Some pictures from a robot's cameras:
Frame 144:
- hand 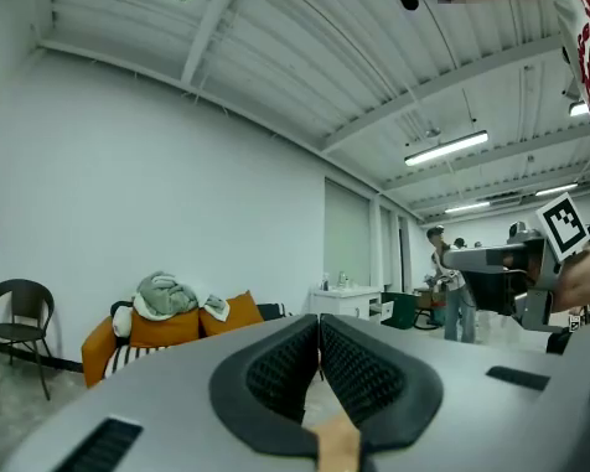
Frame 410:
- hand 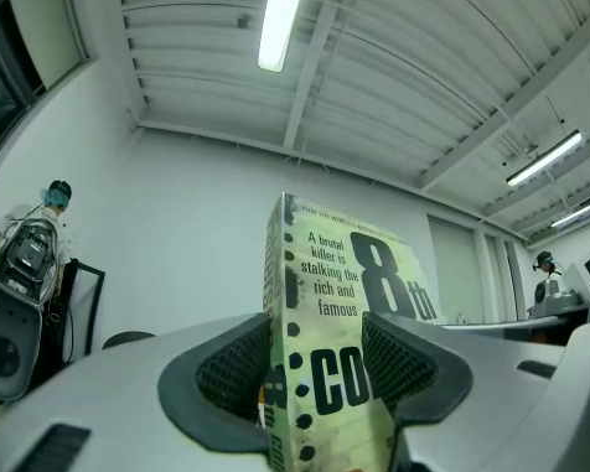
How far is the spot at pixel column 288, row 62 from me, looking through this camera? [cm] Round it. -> 129 centimeters
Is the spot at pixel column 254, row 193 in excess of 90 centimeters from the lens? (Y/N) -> Y
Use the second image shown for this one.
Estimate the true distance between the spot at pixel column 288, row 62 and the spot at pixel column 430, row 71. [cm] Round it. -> 128 centimeters
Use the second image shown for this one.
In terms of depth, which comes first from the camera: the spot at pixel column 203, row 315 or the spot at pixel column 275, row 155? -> The spot at pixel column 203, row 315
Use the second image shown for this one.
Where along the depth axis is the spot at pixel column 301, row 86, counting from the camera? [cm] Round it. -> 132 centimeters
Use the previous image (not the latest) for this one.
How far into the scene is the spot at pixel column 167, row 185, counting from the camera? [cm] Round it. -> 157 centimeters
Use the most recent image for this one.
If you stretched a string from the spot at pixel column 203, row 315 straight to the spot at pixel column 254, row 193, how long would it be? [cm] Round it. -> 127 centimeters
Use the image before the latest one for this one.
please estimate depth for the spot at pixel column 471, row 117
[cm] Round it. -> 158 centimeters
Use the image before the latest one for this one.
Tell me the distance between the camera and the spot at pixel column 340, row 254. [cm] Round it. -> 313 centimeters
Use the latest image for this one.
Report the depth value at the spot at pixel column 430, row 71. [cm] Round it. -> 104 centimeters
